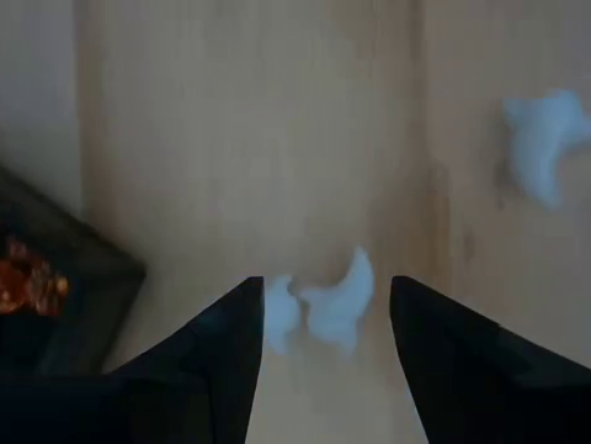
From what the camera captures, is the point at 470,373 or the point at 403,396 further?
the point at 403,396

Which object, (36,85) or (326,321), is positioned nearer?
(326,321)

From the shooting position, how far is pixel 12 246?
0.17 m

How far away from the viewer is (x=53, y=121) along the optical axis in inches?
6.56

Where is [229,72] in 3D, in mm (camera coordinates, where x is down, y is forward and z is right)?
(-55, 147, -24)

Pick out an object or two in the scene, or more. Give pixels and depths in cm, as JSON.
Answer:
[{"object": "white ghost", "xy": [342, 300], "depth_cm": 13.7}]

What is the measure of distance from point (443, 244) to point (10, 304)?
0.17 metres

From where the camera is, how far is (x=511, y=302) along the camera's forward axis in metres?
0.12

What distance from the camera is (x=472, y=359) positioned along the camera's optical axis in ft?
0.22

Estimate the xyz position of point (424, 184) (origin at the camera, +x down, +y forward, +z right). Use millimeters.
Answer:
(-12, 131, 41)

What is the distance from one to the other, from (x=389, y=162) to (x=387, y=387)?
0.246 feet

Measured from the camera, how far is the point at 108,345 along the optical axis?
15.6 centimetres

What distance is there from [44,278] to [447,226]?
0.15 meters

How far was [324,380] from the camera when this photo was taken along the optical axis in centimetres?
14.0

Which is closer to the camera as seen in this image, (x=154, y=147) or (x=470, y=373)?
(x=470, y=373)

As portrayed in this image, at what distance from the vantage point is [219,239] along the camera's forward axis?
0.15 meters

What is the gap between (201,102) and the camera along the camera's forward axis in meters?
0.15

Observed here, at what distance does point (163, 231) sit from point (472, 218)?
11.0 centimetres
